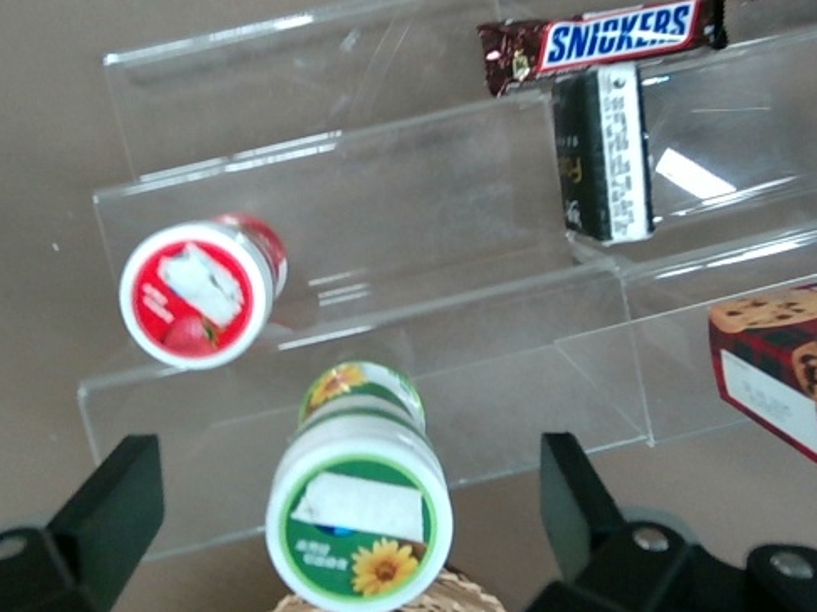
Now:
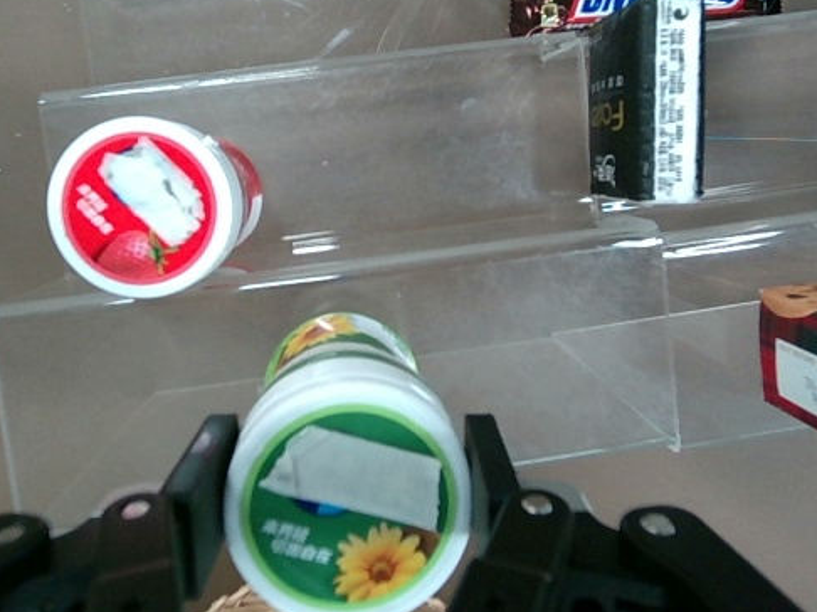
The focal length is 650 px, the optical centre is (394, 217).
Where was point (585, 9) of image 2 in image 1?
[551, 59]
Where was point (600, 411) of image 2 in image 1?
[583, 419]
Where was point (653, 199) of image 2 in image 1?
[611, 239]
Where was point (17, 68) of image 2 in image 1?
[63, 157]
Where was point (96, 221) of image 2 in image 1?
[160, 313]
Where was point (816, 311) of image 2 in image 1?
[746, 328]
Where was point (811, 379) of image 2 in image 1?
[747, 383]
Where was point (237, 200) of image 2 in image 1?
[268, 282]
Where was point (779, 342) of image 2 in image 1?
[723, 352]
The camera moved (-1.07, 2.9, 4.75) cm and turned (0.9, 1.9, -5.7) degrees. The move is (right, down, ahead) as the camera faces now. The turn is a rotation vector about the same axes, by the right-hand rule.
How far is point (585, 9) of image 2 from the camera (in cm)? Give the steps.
In image 1: (551, 59)
Lens distortion: small
With the camera's turn undone = (551, 59) rotated by (-0.9, -1.9, 5.7) degrees = (542, 86)
Shift in y = 86 - 9 = 77 px
Pixels from centre = 86 - 217 = -131 px
Depth = (focal length * move down - pixels from centre * move ahead) / shift = (650 * 2.9 - (-131) * 4.75) / 77 = (1885 - (-622.25)) / 77 = 2507.25 / 77 = 32.6 cm
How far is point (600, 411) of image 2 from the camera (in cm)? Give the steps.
In image 1: (583, 419)
Lens distortion: small
With the camera's turn undone = (583, 419) rotated by (-0.9, -1.9, 5.7) degrees = (539, 445)
Shift in x = 539 - 600 = -61 px
Pixels from centre = 539 - 394 = 145 px
Depth = (focal length * move right - pixels from centre * move ahead) / shift = (650 * (-1.07) - 145 * 4.75) / (-61) = (-695.5 - 688.75) / (-61) = -1384.25 / (-61) = 22.7 cm
